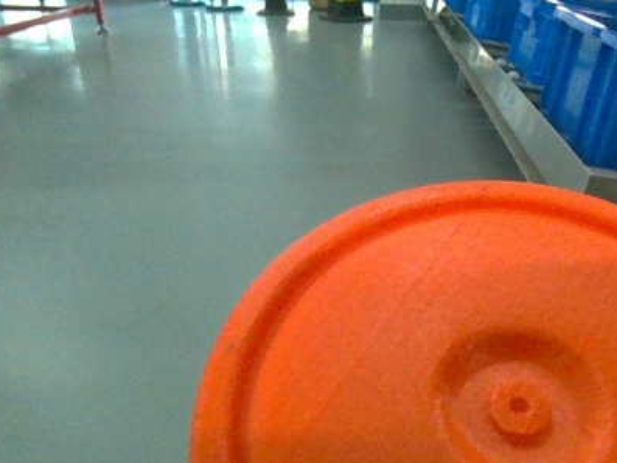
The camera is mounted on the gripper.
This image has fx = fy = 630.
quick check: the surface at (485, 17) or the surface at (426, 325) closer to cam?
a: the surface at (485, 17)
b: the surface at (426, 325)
b
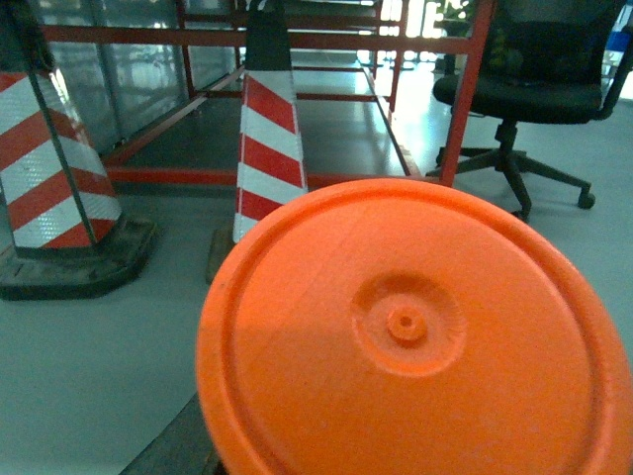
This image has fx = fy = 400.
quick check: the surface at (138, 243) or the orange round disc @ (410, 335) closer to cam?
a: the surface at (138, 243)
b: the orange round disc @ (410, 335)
b
